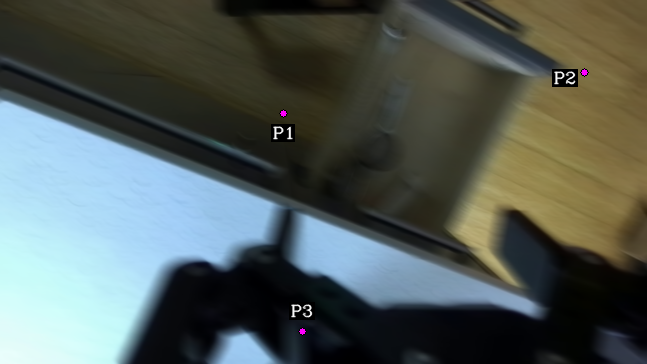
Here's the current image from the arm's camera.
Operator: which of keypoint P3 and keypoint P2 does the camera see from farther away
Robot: Keypoint P2 is the farther one.
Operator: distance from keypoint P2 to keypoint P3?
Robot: Just about 1505 mm.
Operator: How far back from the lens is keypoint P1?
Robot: That's 1215 mm.
